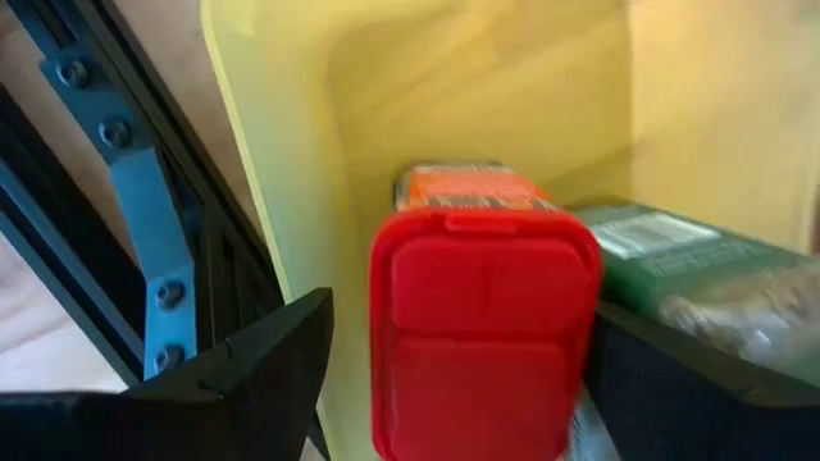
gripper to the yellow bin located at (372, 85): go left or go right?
left
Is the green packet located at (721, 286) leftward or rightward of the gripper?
right
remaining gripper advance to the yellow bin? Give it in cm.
6.3
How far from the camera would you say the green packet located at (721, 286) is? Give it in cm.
8.2
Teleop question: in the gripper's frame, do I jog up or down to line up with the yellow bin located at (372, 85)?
up
